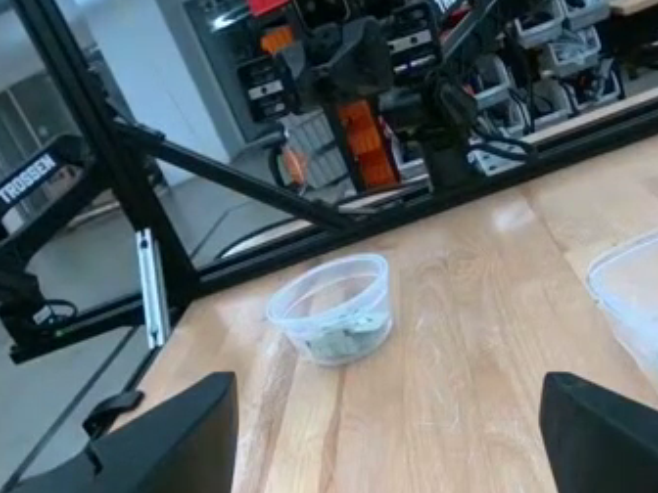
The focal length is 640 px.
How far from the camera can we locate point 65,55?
0.696 m

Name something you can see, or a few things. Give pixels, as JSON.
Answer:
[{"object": "round tub", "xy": [333, 306]}]

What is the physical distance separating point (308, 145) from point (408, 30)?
2198 millimetres

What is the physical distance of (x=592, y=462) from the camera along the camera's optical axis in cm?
8.7

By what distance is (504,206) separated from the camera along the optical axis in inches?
26.06

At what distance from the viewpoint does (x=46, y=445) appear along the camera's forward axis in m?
2.483

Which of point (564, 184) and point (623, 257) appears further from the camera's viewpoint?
point (564, 184)

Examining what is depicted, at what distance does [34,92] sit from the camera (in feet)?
16.390

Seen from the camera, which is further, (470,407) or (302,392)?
(302,392)

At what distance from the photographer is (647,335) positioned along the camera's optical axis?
375mm

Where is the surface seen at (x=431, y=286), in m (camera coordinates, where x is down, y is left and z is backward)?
(0.036, -0.090, -0.560)

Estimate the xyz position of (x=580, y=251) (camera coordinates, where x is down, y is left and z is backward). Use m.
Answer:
(0.004, -0.200, -0.507)

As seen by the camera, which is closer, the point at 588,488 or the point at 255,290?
the point at 588,488

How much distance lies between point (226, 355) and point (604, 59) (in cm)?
190.6

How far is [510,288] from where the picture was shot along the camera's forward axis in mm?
500

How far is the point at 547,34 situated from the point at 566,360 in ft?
6.164

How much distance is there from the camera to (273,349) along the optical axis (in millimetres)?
568

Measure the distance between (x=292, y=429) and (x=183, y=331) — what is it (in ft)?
0.991
